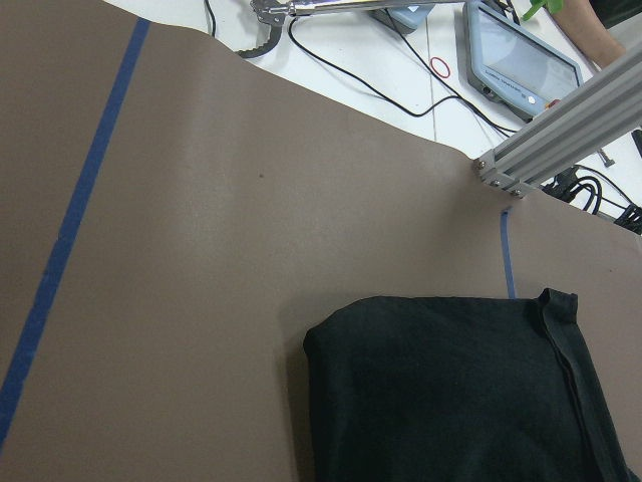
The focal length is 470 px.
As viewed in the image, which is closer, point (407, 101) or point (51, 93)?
point (51, 93)

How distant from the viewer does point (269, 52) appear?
60.0 centimetres

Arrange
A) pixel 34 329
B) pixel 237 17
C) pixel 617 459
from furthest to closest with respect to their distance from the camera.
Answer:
pixel 237 17 → pixel 617 459 → pixel 34 329

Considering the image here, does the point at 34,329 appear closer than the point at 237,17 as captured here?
Yes

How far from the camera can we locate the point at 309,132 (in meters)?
0.43

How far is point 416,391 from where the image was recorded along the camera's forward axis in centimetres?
36.4

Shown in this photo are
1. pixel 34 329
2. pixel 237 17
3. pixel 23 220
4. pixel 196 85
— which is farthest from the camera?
pixel 237 17

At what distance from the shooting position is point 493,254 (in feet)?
1.59

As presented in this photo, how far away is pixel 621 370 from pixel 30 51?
2.082 feet

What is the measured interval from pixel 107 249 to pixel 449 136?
1.829ft

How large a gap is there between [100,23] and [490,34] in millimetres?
713

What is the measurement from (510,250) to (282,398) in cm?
30.7

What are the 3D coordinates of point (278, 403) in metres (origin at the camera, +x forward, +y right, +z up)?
(0.321, -0.030, -0.110)

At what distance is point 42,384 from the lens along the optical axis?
25.9cm

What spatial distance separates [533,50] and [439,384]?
785mm

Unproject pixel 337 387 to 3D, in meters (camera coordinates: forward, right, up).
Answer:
(0.328, 0.011, -0.101)

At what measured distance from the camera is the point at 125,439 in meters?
0.27

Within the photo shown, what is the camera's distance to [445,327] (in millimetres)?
408

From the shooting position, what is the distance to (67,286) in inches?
11.19

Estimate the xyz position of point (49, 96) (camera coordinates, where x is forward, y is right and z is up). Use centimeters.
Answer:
(32.6, -19.0, 10.3)

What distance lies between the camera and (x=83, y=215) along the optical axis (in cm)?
30.5

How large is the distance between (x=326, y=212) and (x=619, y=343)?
0.39 metres

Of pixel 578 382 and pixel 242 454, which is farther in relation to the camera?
pixel 578 382
